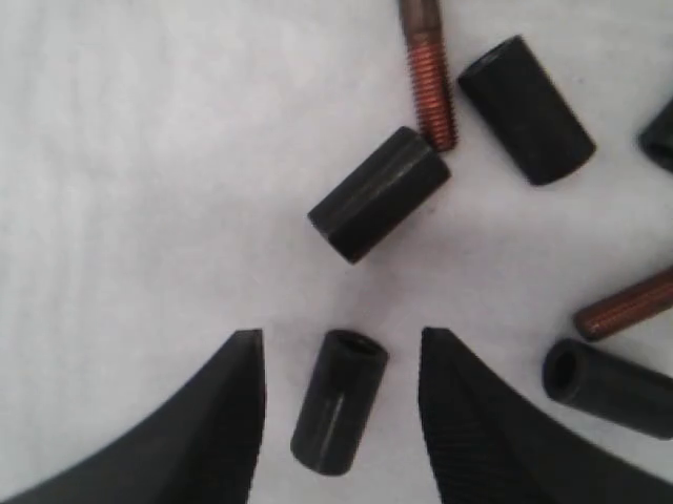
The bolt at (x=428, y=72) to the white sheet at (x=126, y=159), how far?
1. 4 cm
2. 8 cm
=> 2
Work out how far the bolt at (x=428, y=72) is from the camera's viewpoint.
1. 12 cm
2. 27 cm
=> 1
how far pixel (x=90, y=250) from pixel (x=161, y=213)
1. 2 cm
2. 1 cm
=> 1
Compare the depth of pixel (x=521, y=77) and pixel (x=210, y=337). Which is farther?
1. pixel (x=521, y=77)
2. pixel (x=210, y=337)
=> 2
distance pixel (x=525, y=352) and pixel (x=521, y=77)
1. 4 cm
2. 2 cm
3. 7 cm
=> 3
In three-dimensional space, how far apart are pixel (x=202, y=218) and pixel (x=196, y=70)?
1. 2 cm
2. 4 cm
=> 2
